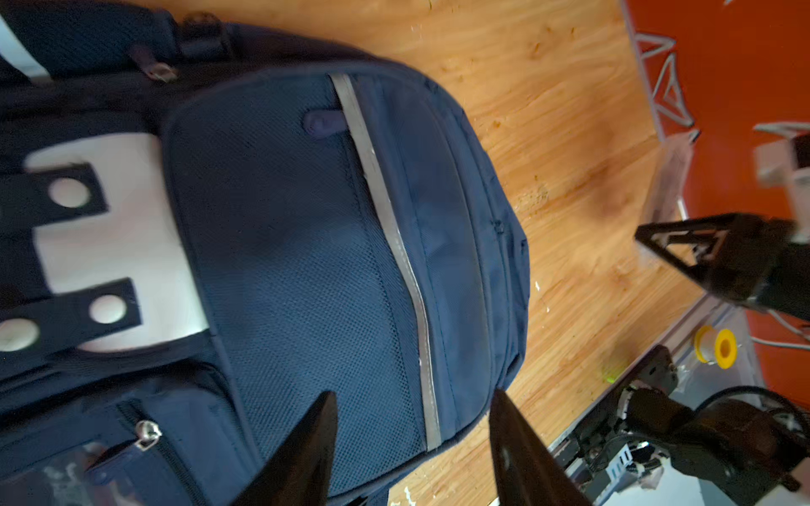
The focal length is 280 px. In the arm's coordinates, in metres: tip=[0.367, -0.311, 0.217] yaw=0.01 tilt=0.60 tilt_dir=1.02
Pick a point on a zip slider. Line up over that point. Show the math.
Zip slider: at (122, 454)
Spot straight below the gripper: (361, 337)
Offset right in the picture ≈ -0.130 m
Offset up in the picture ≈ -0.058 m
Picture right, in the arm's axes = (cos(yaw), sin(yaw)) = (cos(0.01), sin(0.01)) = (1.000, 0.010)
Picture up, in the arm's axes = (-sin(yaw), cos(yaw)) = (-0.010, 1.000)
Move = offset right × picture right + offset up × picture up = -0.130 × (1.000, 0.010) + (-0.058) × (-0.010, 1.000) = (-0.129, -0.059) m
Goal = tip + move = (0.367, -0.311) + (-0.129, -0.059) = (0.238, -0.370) m
Distance to move = √((-0.129)² + (-0.059)²) = 0.142 m
Already lined up (within 0.02 m)? 0.142 ≥ 0.02, so no
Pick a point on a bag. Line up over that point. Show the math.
Bag: at (263, 239)
Spot straight below the gripper: (361, 337)
Offset right in the picture ≈ -0.054 m
Offset up in the picture ≈ 0.056 m
Picture right, in the arm's axes = (cos(yaw), sin(yaw)) = (cos(0.01), sin(0.01)) = (1.000, 0.010)
Picture up, in the arm's axes = (-sin(yaw), cos(yaw)) = (-0.010, 1.000)
Move = offset right × picture right + offset up × picture up = -0.054 × (1.000, 0.010) + 0.056 × (-0.010, 1.000) = (-0.055, 0.055) m
Goal = tip + move = (0.367, -0.311) + (-0.055, 0.055) = (0.312, -0.256) m
Distance to move = √((-0.055)² + 0.055²) = 0.078 m
Already lined up (within 0.02 m)? 0.078 ≥ 0.02, so no
